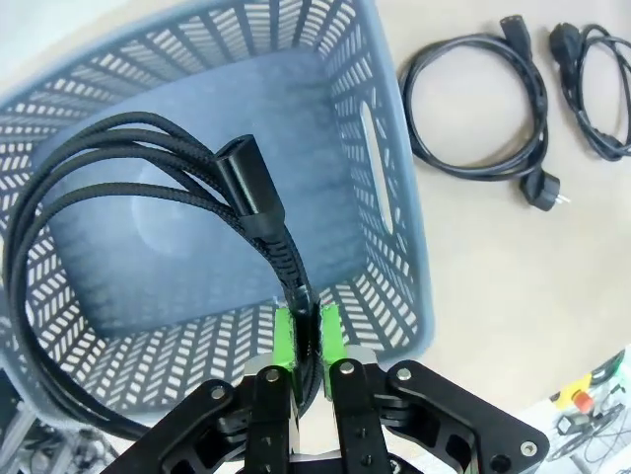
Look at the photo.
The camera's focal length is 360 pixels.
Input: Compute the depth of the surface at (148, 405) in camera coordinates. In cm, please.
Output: approx. 21.2 centimetres
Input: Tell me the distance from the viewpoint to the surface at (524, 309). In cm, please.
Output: approx. 36.1 centimetres
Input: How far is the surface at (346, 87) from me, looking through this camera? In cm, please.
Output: approx. 22.3 centimetres
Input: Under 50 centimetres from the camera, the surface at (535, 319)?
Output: yep
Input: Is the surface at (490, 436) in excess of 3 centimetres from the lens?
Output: yep
